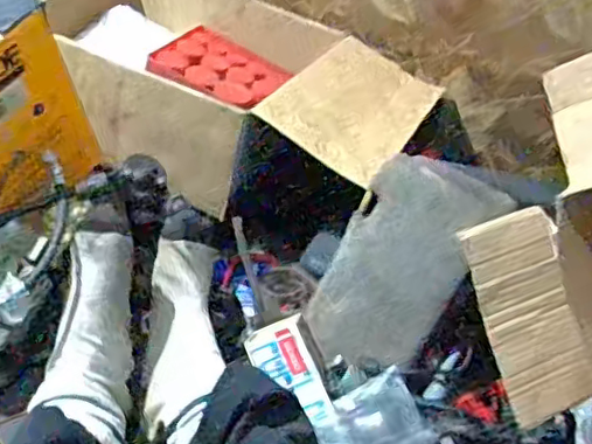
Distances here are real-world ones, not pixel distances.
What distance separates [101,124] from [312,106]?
0.879 ft

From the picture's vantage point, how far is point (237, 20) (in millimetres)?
1114

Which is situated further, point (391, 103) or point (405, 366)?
point (391, 103)

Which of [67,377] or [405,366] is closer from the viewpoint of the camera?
[67,377]

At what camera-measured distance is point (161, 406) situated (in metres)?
0.72

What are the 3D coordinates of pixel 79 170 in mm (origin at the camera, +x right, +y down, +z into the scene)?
(-252, -60, 779)

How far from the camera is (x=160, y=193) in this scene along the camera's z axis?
2.766ft

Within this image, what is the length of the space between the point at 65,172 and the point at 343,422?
0.40 m

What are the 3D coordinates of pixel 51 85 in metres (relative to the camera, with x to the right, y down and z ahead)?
(-0.258, -0.143, 0.701)

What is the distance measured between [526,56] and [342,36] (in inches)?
10.55

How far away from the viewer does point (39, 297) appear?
0.69 m

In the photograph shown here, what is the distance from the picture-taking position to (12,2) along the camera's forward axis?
2.171 ft

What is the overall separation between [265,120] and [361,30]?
13.28 inches

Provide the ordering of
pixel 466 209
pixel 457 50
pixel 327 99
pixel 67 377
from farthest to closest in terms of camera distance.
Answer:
pixel 457 50
pixel 327 99
pixel 466 209
pixel 67 377

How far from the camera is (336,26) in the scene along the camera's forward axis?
107.3 cm

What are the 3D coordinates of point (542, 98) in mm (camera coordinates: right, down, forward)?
(322, -164, 953)

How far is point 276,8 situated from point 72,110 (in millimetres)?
455

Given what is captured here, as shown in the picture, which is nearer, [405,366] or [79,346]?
[79,346]

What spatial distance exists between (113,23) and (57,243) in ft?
1.59

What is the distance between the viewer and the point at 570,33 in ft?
3.03

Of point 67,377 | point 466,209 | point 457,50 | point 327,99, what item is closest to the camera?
point 67,377

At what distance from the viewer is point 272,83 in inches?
41.78

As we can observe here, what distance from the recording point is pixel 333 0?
1060 millimetres
